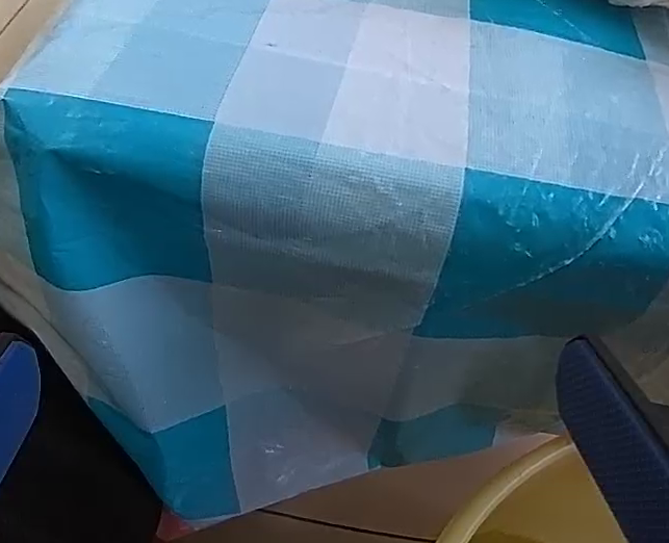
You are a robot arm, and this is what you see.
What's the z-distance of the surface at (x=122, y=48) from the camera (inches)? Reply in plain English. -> The surface at (x=122, y=48) has a depth from the camera of 5.8 inches.
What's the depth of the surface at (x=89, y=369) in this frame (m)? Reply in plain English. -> The z-distance from the camera to the surface at (x=89, y=369) is 0.186 meters.
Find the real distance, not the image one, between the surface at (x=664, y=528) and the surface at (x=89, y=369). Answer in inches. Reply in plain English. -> The distance separating the surface at (x=664, y=528) and the surface at (x=89, y=369) is roughly 6.4 inches.
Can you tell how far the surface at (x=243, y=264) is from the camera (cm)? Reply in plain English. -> From the viewpoint of this photo, the surface at (x=243, y=264) is 15.4 centimeters away.
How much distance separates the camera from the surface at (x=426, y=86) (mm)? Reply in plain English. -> The surface at (x=426, y=86) is at a depth of 147 millimeters.
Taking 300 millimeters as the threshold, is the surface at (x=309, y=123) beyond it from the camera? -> Nope
